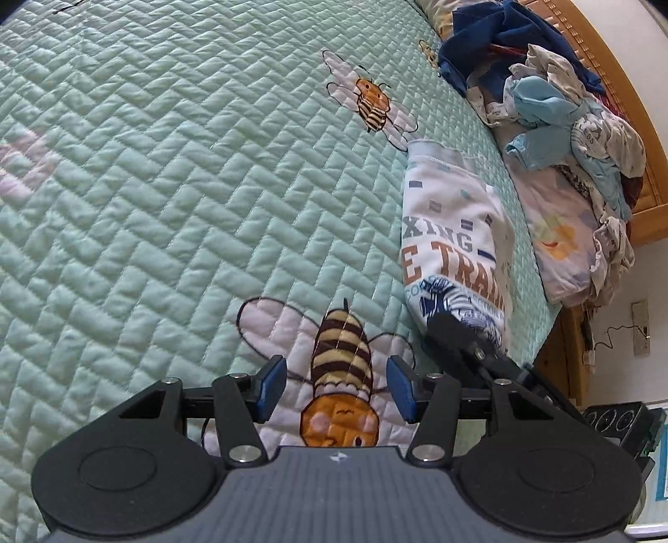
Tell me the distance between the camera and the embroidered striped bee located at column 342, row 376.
20 cm, roughly.
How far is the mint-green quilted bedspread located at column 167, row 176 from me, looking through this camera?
The mint-green quilted bedspread located at column 167, row 176 sits about 16 cm away.
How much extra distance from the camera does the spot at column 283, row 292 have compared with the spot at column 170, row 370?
My estimate is 5 cm.
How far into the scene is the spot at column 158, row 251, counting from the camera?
Roughly 15 cm from the viewpoint.
